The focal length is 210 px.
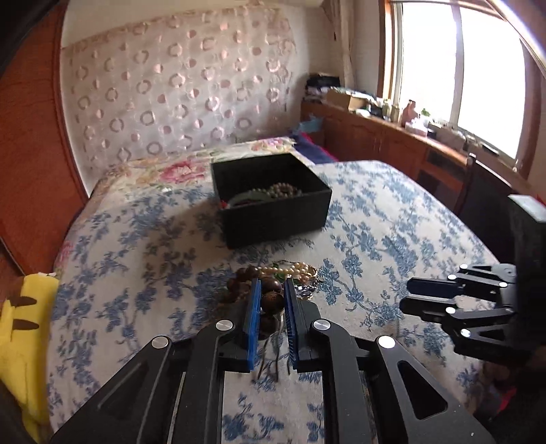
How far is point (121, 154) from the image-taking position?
1.584 m

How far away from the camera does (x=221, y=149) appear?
129.5 centimetres

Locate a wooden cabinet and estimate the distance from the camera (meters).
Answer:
(392, 143), 1.219 meters

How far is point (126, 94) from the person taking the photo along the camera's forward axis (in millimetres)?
1253

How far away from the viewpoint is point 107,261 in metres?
0.219

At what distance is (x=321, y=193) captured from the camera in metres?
0.231

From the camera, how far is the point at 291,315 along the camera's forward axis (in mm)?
88

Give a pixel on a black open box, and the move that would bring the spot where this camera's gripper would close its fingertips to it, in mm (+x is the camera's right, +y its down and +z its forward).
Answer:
[274, 204], offset (2, -64, 88)

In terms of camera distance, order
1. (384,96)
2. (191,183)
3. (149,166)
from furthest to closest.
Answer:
(384,96)
(149,166)
(191,183)

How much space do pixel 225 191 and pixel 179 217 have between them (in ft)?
0.264

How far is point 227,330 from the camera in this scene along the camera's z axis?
0.076 m

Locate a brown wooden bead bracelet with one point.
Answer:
(271, 300)

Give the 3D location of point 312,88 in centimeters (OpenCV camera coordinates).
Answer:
(42.2, -154.1, 185.0)

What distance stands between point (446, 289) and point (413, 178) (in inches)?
52.98

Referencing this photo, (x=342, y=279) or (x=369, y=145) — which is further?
(x=369, y=145)

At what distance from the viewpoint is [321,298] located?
0.195m

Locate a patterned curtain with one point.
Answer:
[177, 96]

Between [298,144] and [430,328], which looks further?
[298,144]

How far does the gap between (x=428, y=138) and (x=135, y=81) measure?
2466 millimetres

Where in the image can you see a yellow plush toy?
(24, 342)

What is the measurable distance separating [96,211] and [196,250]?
850 millimetres

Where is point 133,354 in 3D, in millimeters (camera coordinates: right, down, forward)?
(-129, 113, 138)
